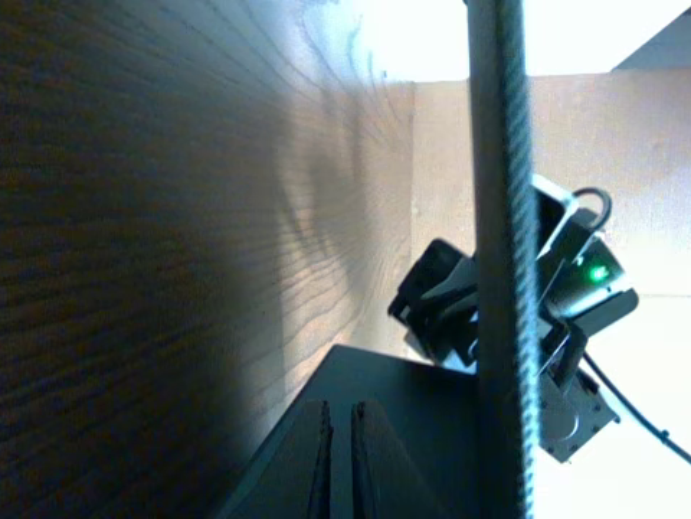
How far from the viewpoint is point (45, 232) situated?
0.369 feet

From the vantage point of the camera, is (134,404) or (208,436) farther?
(208,436)

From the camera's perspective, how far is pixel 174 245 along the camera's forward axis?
0.542 feet

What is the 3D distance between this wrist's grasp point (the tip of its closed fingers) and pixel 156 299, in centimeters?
8.9

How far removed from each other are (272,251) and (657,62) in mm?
888

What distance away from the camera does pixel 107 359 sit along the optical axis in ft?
0.439

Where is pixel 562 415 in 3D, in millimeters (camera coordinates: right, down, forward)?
(160, 116, 344)

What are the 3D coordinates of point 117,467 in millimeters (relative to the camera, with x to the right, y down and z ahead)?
(-69, 63, 139)

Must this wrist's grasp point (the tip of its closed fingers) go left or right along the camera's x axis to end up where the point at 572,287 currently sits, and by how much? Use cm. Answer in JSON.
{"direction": "right", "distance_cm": 17.7}

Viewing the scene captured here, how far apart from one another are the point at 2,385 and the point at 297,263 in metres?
0.195

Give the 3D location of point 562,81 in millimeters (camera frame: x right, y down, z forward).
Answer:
(401, -329, 861)

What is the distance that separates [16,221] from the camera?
0.105m

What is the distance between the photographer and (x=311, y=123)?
0.310m

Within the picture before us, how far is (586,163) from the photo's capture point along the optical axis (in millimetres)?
875

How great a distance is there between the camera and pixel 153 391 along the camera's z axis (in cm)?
15.5

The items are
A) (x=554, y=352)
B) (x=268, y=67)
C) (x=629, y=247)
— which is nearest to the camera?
(x=268, y=67)

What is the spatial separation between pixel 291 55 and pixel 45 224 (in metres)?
0.196

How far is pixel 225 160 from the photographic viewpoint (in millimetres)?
198

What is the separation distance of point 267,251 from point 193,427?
3.77 inches

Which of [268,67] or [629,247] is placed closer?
[268,67]

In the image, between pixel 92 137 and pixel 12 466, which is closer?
pixel 12 466

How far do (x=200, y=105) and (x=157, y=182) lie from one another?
0.135 ft

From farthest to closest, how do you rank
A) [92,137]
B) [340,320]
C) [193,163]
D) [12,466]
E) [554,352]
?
1. [340,320]
2. [554,352]
3. [193,163]
4. [92,137]
5. [12,466]

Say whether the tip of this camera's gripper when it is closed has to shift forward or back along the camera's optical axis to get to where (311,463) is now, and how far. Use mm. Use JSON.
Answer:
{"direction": "back", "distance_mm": 28}

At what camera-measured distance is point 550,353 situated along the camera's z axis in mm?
356

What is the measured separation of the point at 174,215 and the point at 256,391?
112 millimetres

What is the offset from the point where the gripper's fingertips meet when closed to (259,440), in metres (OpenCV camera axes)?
(-0.044, 0.061, 0.150)
